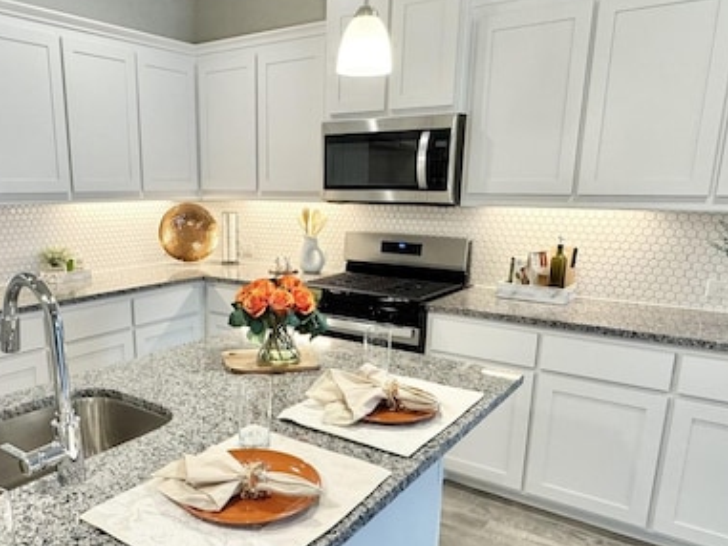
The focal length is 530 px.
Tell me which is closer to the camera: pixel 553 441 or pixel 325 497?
pixel 325 497

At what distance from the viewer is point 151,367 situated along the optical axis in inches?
61.9

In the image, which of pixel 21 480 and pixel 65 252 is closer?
pixel 21 480

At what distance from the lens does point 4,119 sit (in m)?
2.37

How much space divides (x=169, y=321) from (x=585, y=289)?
92.0 inches

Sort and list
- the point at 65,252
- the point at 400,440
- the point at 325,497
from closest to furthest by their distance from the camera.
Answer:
the point at 325,497
the point at 400,440
the point at 65,252

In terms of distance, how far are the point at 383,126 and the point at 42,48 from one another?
1841 mm

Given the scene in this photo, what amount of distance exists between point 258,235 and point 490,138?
69.2 inches

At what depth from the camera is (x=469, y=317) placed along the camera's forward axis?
2556mm

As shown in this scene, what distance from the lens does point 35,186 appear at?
2544 mm

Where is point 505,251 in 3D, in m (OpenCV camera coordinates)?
(0.74, -0.13, 3.02)

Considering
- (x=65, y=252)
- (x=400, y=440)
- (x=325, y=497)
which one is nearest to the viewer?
(x=325, y=497)

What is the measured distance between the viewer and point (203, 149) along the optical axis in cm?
346

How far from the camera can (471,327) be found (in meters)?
2.56

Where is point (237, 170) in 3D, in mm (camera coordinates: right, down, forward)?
(-847, -681, 3378)

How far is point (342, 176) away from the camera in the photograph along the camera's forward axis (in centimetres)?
295

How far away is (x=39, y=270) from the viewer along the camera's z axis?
2886mm

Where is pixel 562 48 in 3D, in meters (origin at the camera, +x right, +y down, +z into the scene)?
(0.86, -1.00, 2.49)

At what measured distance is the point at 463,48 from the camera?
8.48 ft

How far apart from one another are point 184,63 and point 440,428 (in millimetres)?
2983

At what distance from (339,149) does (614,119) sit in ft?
4.27

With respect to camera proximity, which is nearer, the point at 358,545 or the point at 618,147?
the point at 358,545

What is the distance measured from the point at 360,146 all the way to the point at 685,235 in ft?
5.17
